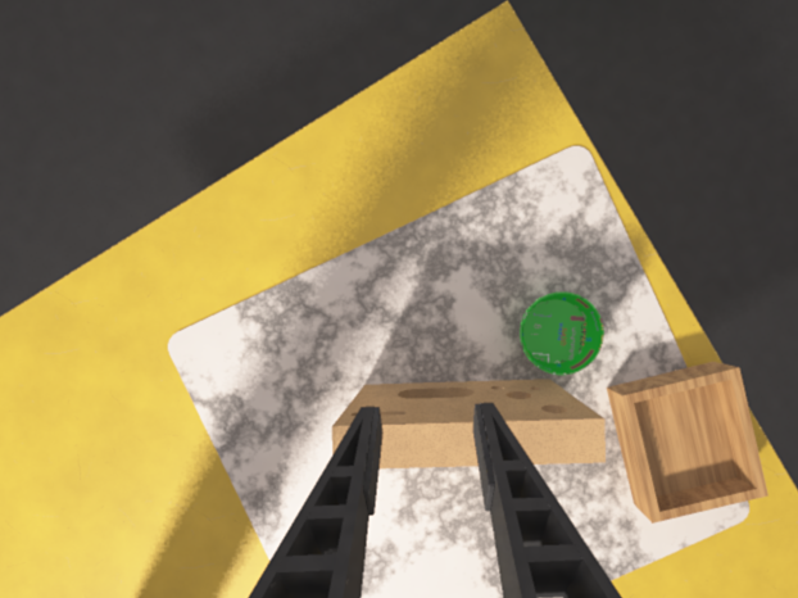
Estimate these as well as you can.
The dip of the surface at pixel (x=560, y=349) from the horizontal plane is 0 deg.
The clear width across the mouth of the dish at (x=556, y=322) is 3.0 in.
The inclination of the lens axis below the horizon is 84 deg.
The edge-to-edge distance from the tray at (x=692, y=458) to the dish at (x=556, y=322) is 1.5 in.
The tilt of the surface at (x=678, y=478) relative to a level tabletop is 0 deg.
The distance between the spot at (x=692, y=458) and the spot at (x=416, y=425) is 11.5 in.
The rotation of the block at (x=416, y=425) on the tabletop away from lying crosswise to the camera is 2 deg.
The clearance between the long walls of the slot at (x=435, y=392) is 1.2 in.
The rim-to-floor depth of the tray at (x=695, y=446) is 0.8 in.
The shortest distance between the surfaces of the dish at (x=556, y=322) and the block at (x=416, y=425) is 0.4 in.
